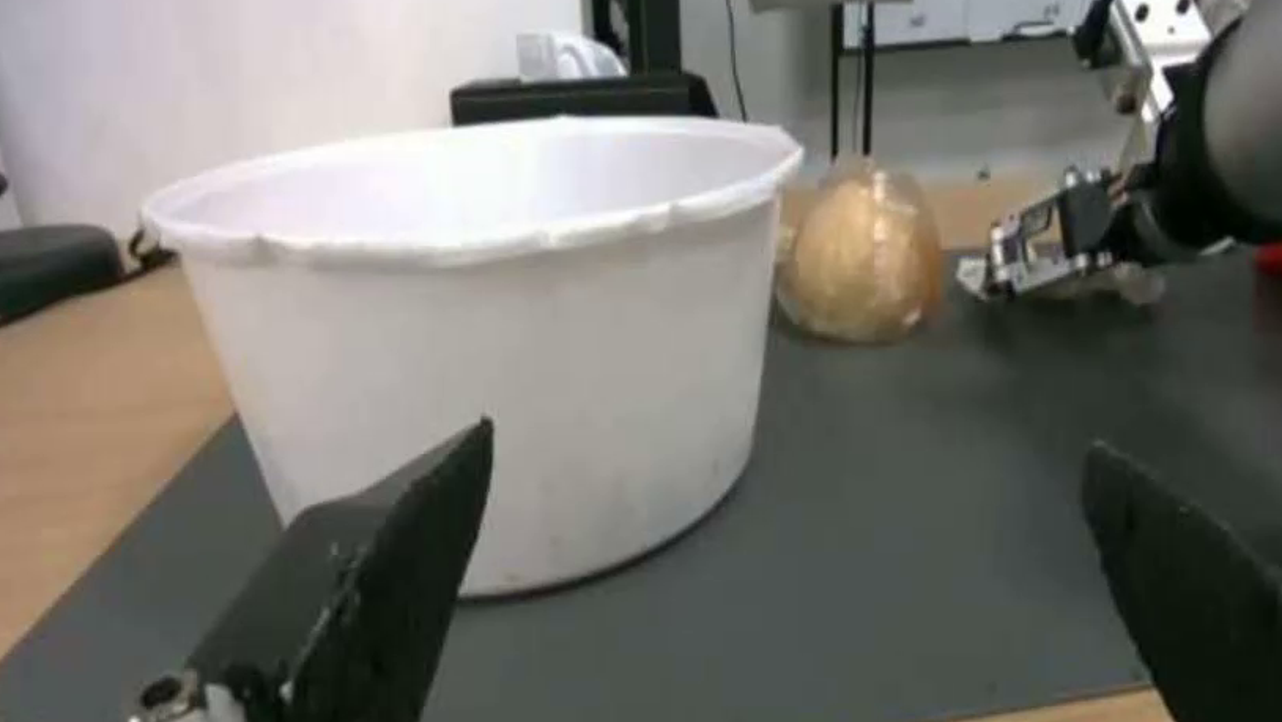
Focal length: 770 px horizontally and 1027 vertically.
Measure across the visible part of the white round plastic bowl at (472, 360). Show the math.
Physical size ≈ 16.7 cm
Opposite edges: (231, 384), (764, 332)
Apparent size = sqrt((764 - 231)^2 + (384 - 332)^2) = 536 px
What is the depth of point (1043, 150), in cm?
316.8
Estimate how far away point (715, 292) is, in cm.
23.0
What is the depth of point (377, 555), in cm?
9.3
